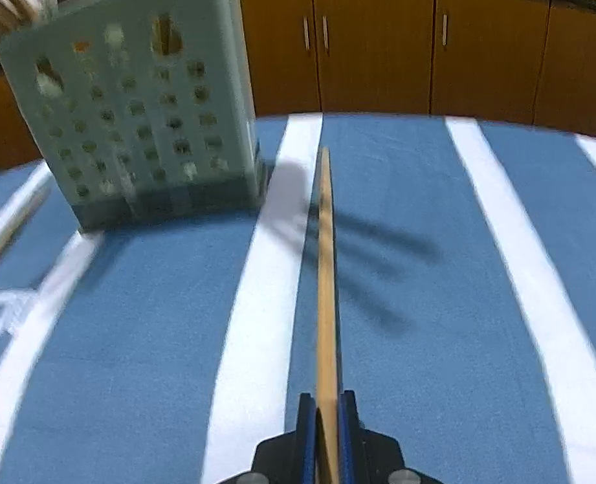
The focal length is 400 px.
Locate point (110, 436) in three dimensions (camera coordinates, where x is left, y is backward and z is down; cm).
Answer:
(7.7, -13.2, 7.4)

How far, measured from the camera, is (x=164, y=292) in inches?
7.54

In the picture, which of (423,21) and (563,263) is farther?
(423,21)

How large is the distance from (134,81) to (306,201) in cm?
12.2

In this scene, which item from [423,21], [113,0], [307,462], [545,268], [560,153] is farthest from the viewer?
[423,21]

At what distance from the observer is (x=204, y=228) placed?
0.753 feet

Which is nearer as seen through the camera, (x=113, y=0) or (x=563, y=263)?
(x=113, y=0)

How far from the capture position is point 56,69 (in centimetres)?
16.8

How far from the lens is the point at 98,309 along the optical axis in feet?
0.619

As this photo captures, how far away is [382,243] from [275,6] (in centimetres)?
119.4

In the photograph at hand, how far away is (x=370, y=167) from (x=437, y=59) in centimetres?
117.3

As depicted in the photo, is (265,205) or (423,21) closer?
(265,205)

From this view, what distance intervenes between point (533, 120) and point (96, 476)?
64.11 inches

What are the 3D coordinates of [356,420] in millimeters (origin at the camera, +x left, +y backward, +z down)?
(-15, -97, 47)

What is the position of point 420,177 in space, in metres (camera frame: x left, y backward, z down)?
(-0.079, -0.250, -0.044)

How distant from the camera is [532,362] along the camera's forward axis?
0.138m

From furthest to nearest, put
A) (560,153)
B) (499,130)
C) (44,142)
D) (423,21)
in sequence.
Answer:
(423,21), (499,130), (560,153), (44,142)

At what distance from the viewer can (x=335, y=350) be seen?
14.5 cm

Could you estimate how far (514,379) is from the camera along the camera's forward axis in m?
0.133

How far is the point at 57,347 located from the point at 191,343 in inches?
3.06

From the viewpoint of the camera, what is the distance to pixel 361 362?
149 mm

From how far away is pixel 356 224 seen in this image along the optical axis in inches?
8.54

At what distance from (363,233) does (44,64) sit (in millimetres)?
198
